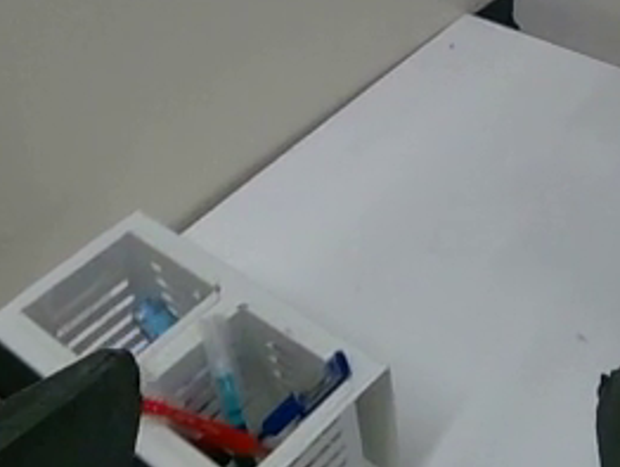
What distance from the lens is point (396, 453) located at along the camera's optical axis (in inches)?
19.95

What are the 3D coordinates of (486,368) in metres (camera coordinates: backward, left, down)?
(-0.595, -0.115, 0.088)

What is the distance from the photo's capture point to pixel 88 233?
659mm

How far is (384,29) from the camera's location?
81.3cm

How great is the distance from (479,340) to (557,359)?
0.05m

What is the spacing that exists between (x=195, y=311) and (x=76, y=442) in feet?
1.18

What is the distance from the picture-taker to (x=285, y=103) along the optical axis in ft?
2.49

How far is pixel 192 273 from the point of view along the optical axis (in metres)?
0.51

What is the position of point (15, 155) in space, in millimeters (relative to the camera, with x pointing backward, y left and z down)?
(-585, 177, -47)

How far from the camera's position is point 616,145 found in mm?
738

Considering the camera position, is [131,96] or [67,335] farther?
[131,96]

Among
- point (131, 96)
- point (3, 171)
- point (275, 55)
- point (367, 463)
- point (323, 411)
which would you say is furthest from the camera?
point (275, 55)

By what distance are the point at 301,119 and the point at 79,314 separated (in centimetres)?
31.2

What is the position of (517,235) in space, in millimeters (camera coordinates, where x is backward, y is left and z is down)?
(-678, -153, 2)

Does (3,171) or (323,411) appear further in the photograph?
(3,171)

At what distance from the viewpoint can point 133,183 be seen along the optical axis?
0.67 m

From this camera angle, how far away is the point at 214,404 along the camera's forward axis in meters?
0.50

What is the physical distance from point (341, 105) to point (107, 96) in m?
0.25

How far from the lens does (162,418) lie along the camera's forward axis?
0.44 meters

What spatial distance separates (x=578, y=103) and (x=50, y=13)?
44.0cm

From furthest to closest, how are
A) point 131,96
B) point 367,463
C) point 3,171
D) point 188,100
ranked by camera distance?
1. point 188,100
2. point 131,96
3. point 3,171
4. point 367,463

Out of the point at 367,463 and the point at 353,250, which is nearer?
the point at 367,463

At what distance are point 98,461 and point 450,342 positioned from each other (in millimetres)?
495
